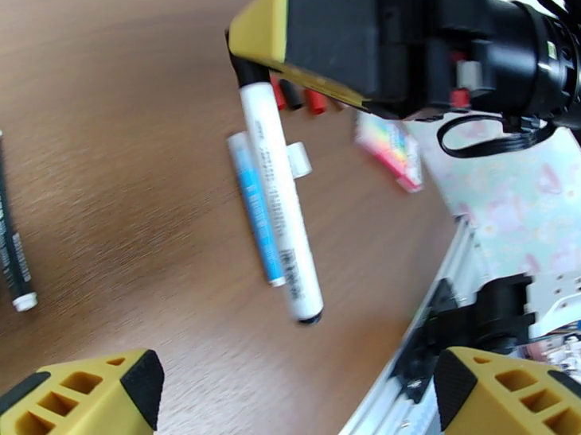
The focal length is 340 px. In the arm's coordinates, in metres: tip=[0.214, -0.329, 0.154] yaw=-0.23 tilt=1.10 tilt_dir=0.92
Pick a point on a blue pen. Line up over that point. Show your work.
Blue pen: at (243, 160)
Going straight down, the gripper lands at: (164, 355)
Offset right in the picture ≈ 0.044 m
Offset up in the picture ≈ 0.163 m
Picture right, in the arm's axes = (cos(yaw), sin(yaw)) = (cos(-0.23), sin(-0.23)) = (0.974, -0.228)
Picture up, in the arm's axes = (-sin(yaw), cos(yaw)) = (0.228, 0.974)
Move = offset right · picture right + offset up · picture up = 0.044 · (0.974, -0.228) + 0.163 · (0.228, 0.974) = (0.080, 0.149) m
Goal = tip + move = (0.214, -0.329) + (0.080, 0.149) = (0.294, -0.180) m
Distance to move = √(0.080² + 0.149²) = 0.169 m
Lined up before the move (within 0.02 m)? 0.169 ≥ 0.02, so no
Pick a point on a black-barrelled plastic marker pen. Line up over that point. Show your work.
Black-barrelled plastic marker pen: at (23, 277)
Going straight down, the gripper lands at: (164, 355)
Offset right in the picture ≈ -0.101 m
Offset up in the picture ≈ 0.026 m
Picture right, in the arm's axes = (cos(yaw), sin(yaw)) = (cos(-0.23), sin(-0.23)) = (0.974, -0.228)
Picture up, in the arm's axes = (-sin(yaw), cos(yaw)) = (0.228, 0.974)
Move = offset right · picture right + offset up · picture up = -0.101 · (0.974, -0.228) + 0.026 · (0.228, 0.974) = (-0.092, 0.048) m
Goal = tip + move = (0.214, -0.329) + (-0.092, 0.048) = (0.122, -0.281) m
Distance to move = √((-0.092)² + 0.048²) = 0.104 m
Lined up before the move (within 0.02 m)? 0.104 ≥ 0.02, so no
